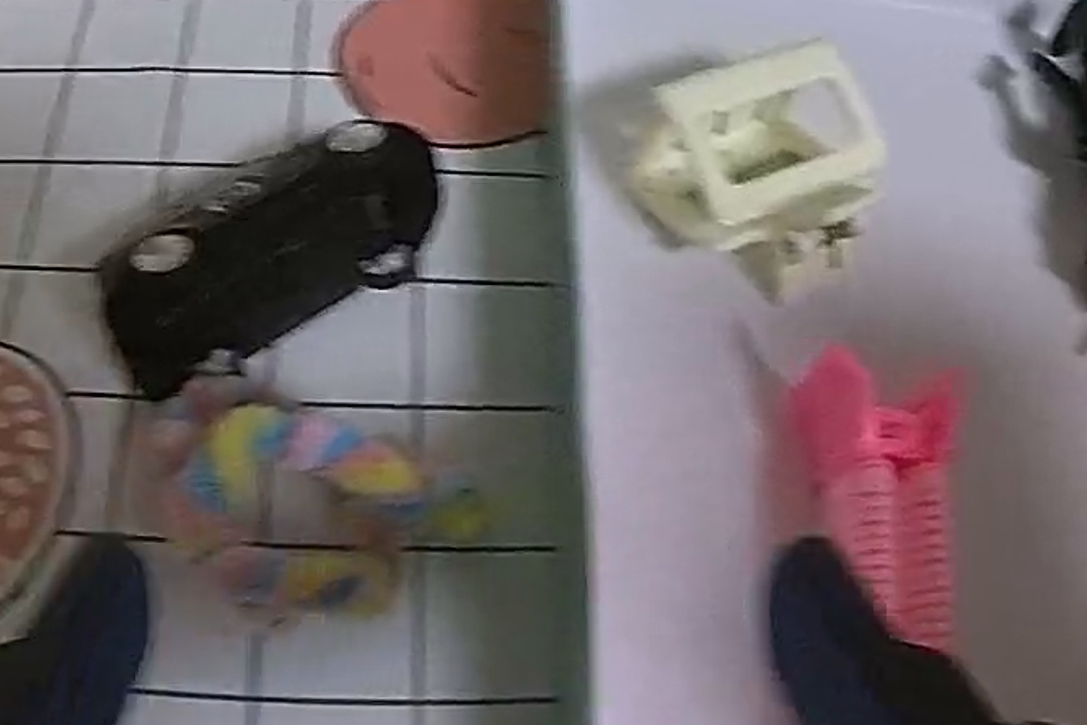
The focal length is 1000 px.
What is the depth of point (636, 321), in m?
0.21
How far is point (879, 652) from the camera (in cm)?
8.9
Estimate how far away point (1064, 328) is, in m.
0.22
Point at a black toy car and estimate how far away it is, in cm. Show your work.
Location: (271, 246)
Edge pixels: (235, 170), (307, 319)
Apparent size = √((307 - 235)² + (319 - 170)²) = 165 px
Real size ≈ 3.2 cm
Distance = focal length · real size / apparent size = 1000 · 3.2 / 165 = 19.4 cm
